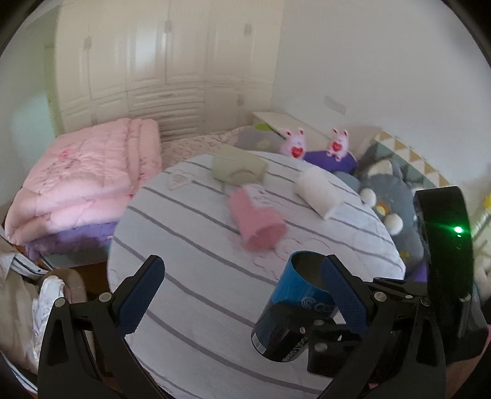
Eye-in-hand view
With scissors working up from the picture's bottom, which of the blue cup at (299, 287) or the pink bottle at (261, 225) do they reach first?
the blue cup
In a depth map where nearer surfaces are rendered brighter, which of the pink bottle at (261, 225) or the blue cup would appear brighter?
the blue cup
Rotate this image 180 degrees: would the blue cup then appear lower than the pink bottle at (261, 225)?
no
Would the blue cup need a longer hook than the pink bottle at (261, 225) to pull it in to the camera?
no
